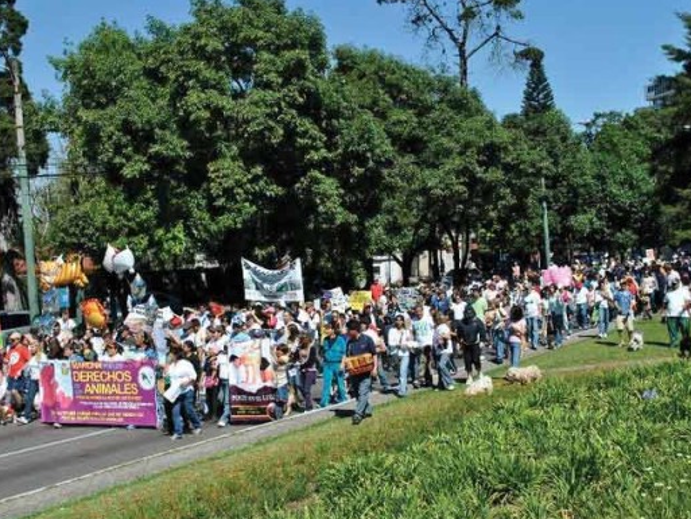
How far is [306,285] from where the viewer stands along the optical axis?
38028mm

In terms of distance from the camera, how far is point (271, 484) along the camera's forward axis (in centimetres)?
1027

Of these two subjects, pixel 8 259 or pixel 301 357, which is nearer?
pixel 301 357

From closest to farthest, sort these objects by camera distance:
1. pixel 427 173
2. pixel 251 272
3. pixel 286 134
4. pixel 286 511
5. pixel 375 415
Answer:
pixel 286 511, pixel 375 415, pixel 251 272, pixel 286 134, pixel 427 173

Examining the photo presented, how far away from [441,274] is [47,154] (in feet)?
86.7

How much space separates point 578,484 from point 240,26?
86.1 ft

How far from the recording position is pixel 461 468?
8282 millimetres

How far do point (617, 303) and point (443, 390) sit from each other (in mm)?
7322

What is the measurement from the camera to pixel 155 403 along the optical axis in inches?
686

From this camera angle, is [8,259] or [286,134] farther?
[8,259]

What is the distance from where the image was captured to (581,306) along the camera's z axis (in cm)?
2844

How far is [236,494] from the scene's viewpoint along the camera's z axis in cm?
993

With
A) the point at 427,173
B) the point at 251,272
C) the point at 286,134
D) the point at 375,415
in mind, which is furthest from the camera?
the point at 427,173

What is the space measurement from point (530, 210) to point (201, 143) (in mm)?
23003

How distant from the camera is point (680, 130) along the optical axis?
35310mm

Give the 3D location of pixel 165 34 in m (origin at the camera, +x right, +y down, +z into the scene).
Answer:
(-7.04, -8.78, 34.76)

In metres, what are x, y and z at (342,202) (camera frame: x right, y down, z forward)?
(-0.10, -2.19, 34.35)

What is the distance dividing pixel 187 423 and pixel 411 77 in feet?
104

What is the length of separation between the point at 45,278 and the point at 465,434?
26.0 meters

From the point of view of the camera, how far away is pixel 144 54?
33.9 m

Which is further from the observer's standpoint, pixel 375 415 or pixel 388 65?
pixel 388 65

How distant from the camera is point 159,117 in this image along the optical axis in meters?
30.6

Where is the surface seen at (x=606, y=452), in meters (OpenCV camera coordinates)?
(2.43, 1.79, 8.22)
